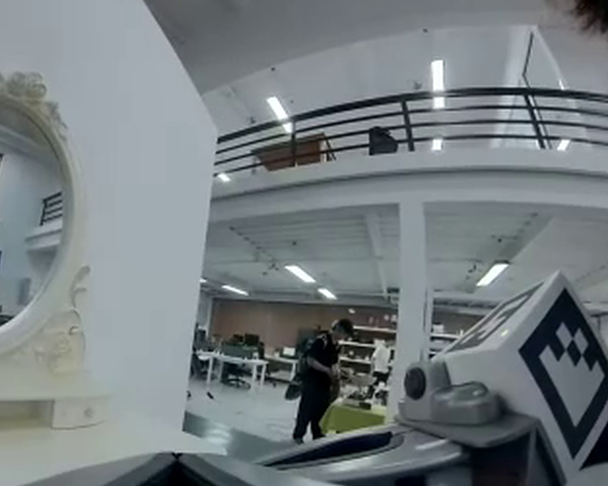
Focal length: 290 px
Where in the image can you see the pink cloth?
I can't see the pink cloth here.

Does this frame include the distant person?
yes

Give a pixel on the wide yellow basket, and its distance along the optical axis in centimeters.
I can't spot any wide yellow basket.

